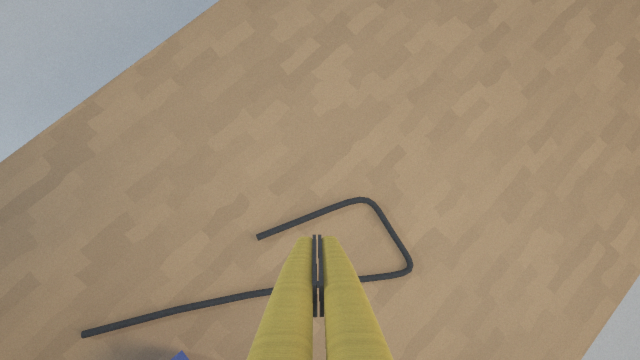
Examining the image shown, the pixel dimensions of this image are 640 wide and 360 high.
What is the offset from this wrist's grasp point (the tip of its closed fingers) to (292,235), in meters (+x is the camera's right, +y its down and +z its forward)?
(-0.026, 0.026, 0.176)

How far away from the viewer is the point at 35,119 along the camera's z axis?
0.873 metres

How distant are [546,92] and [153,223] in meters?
0.454

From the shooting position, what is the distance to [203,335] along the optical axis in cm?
28.4

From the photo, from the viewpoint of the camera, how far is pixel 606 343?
1013mm

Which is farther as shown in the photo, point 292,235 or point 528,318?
point 528,318

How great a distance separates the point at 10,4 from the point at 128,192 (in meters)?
1.079

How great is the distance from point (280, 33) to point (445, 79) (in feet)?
0.624

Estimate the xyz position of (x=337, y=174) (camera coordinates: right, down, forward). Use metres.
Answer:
(0.018, -0.006, 0.322)

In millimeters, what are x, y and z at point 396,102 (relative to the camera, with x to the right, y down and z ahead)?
(84, -85, 342)

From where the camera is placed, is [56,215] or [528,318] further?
[528,318]

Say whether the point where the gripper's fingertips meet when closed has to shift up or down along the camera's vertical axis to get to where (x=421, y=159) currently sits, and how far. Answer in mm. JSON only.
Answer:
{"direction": "up", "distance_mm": 51}

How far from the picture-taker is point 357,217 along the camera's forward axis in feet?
1.044

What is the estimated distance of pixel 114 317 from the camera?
27.6cm

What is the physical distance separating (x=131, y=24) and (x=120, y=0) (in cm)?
8.4

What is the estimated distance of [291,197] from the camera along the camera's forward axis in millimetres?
312

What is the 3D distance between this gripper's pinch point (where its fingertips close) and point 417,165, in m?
0.234

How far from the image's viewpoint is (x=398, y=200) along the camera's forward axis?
32.7 cm

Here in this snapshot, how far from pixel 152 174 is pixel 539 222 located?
408 mm

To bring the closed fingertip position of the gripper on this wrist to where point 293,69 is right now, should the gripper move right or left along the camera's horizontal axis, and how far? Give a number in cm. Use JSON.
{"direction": "left", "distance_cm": 2.7}

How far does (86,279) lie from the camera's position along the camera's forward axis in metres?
0.277

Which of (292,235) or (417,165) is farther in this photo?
(417,165)

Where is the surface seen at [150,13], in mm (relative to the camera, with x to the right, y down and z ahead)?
(-520, -511, 959)

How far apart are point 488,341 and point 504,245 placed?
9.9 cm

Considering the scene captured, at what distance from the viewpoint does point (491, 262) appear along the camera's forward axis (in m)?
0.331
